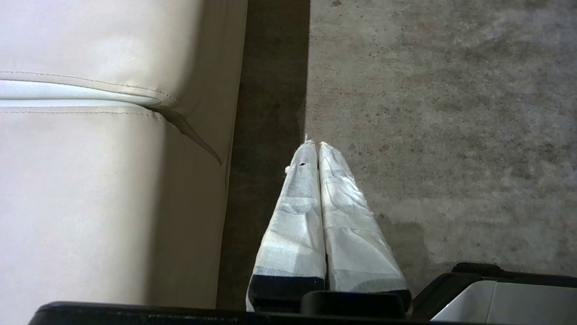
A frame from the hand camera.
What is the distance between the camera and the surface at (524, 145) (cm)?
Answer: About 66.7 cm.
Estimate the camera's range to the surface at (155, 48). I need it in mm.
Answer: About 265 mm.
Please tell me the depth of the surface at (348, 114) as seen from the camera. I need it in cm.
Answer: About 69.8 cm.
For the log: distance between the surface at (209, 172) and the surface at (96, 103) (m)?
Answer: About 0.169 m.
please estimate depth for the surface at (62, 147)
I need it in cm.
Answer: About 23.7 cm.
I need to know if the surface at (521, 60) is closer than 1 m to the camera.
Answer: Yes.
